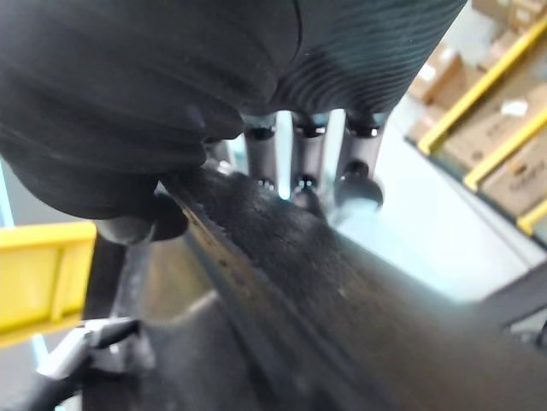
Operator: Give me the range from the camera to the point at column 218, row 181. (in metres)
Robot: about 0.078 m
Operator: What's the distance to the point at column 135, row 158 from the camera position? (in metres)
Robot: about 0.053 m
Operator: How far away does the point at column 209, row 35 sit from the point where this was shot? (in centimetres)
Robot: about 3.6 cm
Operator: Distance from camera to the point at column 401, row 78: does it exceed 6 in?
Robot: no
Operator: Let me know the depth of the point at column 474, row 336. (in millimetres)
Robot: about 43 mm
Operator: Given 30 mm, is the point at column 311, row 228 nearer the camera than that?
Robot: no
